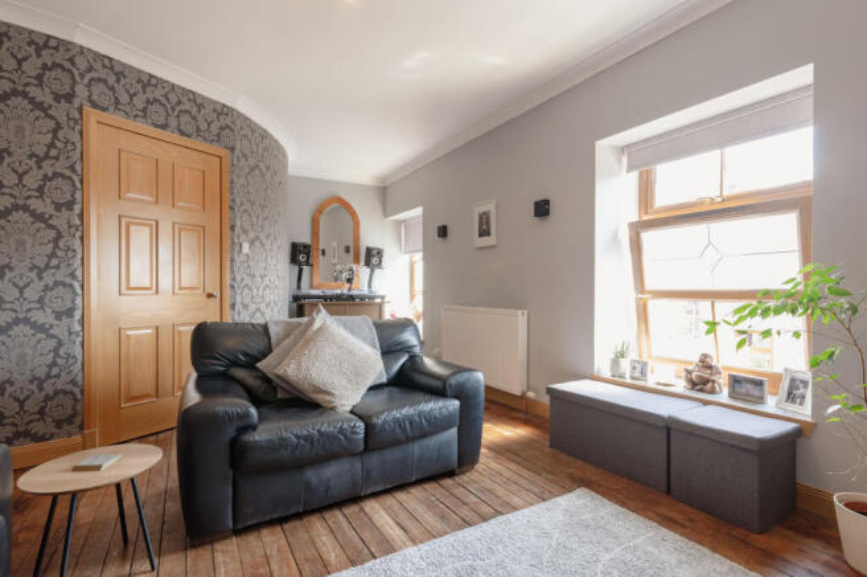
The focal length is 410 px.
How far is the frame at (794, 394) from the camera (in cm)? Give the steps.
Edge pixels: (794, 369), (794, 412)
Real size ≈ 20.6 cm
Apparent size = 412 - 369 = 43 px
Distance = focal length * real size / apparent size = 410 * 20.6 / 43 = 196.4 cm
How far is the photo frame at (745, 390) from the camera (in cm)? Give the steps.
Edge pixels: (727, 386), (767, 392)
Real size ≈ 21.0 cm
Apparent size = sqrt((767 - 727)^2 + (392 - 386)^2) = 40 px
Distance = focal length * real size / apparent size = 410 * 21.0 / 40 = 215.2 cm
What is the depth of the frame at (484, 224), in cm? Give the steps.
Edge pixels: (485, 202), (485, 247)
Real size ≈ 40.6 cm
Apparent size = 247 - 202 = 45 px
Distance = focal length * real size / apparent size = 410 * 40.6 / 45 = 369.9 cm
